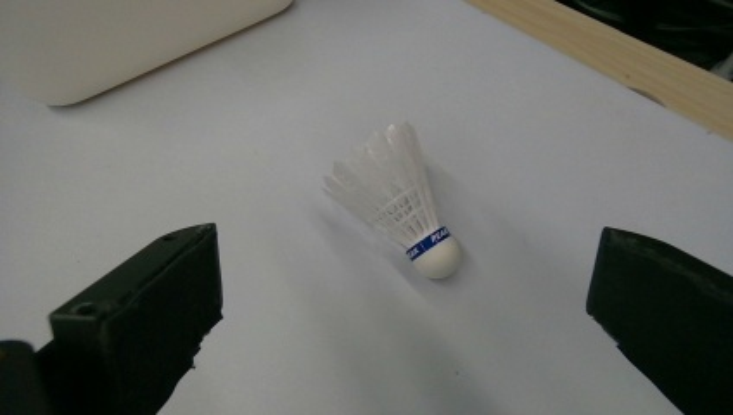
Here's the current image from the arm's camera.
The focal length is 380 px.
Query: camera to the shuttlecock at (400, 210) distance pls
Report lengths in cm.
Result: It's about 20 centimetres away.
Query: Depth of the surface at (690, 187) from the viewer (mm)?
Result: Roughly 229 millimetres from the viewpoint.
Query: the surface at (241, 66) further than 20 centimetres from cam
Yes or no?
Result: yes
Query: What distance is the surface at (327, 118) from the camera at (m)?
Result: Its depth is about 0.28 metres.
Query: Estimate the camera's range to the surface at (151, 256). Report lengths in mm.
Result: 73 millimetres.
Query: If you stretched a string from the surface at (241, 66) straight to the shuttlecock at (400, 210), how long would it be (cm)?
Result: The distance is about 21 centimetres.
